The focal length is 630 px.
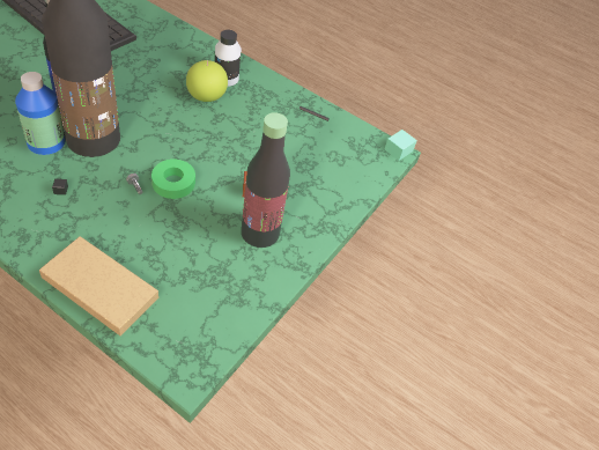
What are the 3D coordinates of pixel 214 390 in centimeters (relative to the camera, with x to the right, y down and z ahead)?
(-10.9, 21.2, 81.5)

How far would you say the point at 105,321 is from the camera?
0.826m

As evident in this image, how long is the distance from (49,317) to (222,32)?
94.6 centimetres

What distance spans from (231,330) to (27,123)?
0.456 metres

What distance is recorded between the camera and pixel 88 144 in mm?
995

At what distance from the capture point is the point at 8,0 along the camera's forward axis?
1229mm

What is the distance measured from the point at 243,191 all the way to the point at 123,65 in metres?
0.391

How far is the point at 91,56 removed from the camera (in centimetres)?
87.2

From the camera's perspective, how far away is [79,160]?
1.011 meters

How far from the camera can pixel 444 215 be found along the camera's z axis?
205.3cm

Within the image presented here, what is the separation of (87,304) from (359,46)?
201.0 cm

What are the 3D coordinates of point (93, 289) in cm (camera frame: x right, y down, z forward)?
(-27.8, 8.7, 84.5)

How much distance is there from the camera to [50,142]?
3.259 feet

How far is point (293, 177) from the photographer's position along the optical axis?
1049 millimetres

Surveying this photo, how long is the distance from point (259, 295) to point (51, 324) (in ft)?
3.130

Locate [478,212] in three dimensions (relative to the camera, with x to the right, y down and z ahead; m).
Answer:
(0.587, -0.043, 2.082)

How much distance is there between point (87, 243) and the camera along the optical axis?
88.9cm
